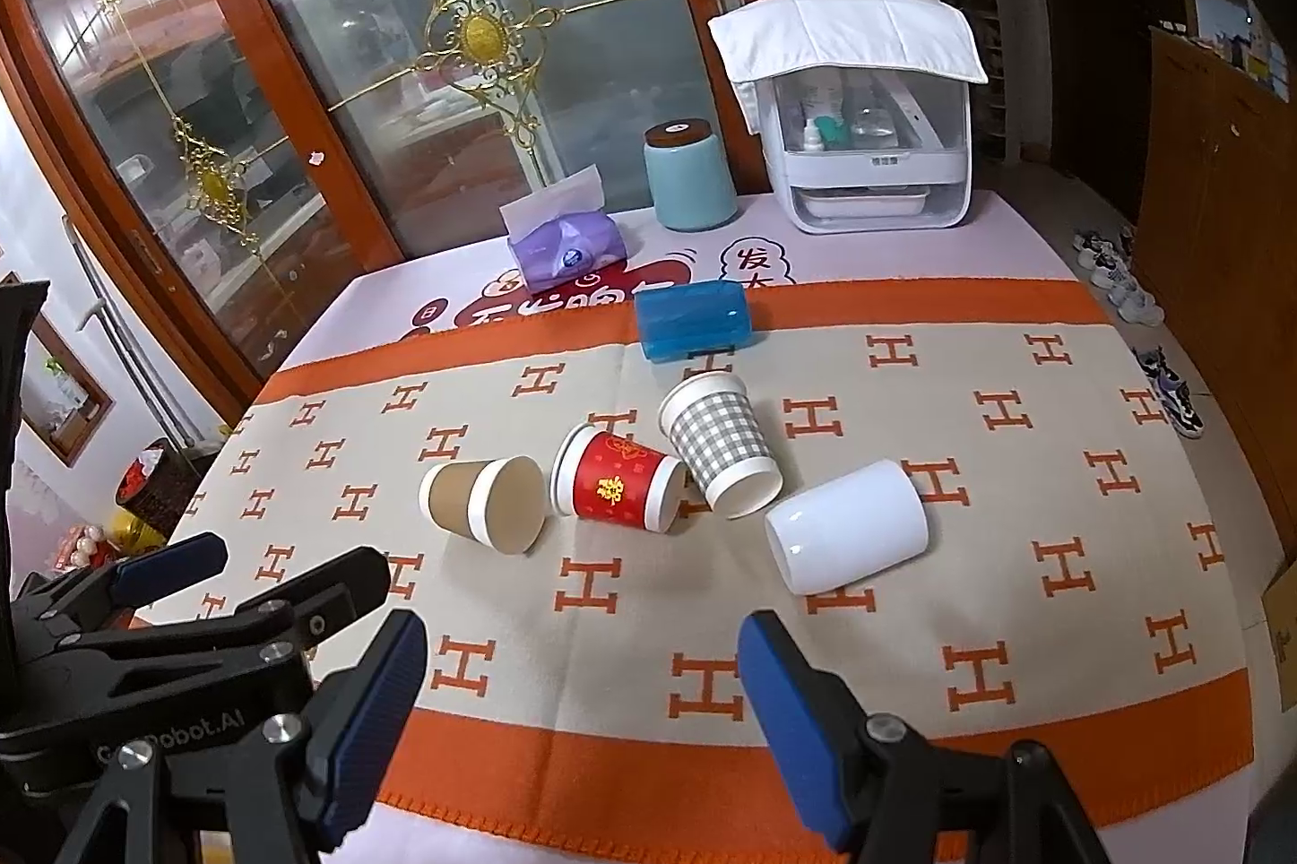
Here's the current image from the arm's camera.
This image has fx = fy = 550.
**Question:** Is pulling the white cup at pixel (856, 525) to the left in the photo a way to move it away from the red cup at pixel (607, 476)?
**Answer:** no

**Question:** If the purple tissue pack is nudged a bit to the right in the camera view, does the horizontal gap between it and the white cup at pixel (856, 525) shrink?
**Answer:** yes

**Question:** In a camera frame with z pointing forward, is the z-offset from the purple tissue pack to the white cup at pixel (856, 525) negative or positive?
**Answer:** negative

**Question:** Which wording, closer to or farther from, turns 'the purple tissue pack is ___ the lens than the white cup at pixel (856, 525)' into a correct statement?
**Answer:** farther from

